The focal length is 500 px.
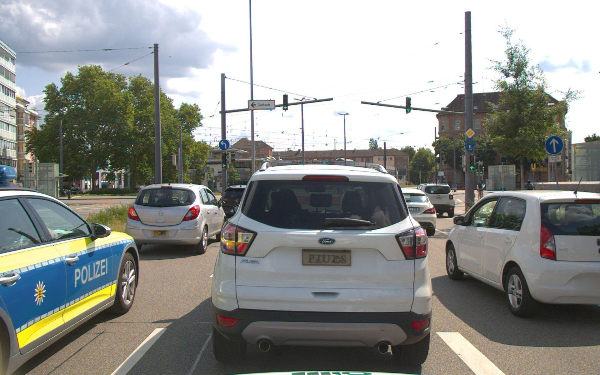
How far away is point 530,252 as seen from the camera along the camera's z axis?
5.88 metres

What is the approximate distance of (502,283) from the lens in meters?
6.59

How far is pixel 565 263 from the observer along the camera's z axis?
5596mm

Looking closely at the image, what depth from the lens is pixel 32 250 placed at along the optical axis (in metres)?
3.88

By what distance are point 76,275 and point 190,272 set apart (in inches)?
174

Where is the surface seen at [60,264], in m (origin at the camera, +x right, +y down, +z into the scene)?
(-2.01, 0.63, 4.14)

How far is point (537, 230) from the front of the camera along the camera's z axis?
19.2 ft

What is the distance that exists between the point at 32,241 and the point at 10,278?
0.53 metres

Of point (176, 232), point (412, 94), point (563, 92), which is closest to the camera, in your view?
point (176, 232)

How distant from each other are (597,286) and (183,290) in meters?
5.29

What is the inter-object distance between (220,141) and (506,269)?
74.2 ft

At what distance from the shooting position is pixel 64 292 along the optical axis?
4185 mm

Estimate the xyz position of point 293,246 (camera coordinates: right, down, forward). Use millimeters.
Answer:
(-79, 420, 3610)

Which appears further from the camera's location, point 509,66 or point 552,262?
point 509,66

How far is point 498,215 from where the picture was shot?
6903 mm

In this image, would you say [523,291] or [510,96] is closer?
[523,291]

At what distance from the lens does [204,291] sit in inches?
282

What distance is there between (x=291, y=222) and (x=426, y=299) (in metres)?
1.11

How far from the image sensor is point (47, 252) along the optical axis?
4028 mm

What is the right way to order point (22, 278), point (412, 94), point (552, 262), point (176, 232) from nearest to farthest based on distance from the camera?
point (22, 278) → point (552, 262) → point (176, 232) → point (412, 94)

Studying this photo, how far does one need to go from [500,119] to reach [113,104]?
66976 millimetres

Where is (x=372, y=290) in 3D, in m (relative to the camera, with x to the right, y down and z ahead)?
(0.48, 0.71, 3.56)
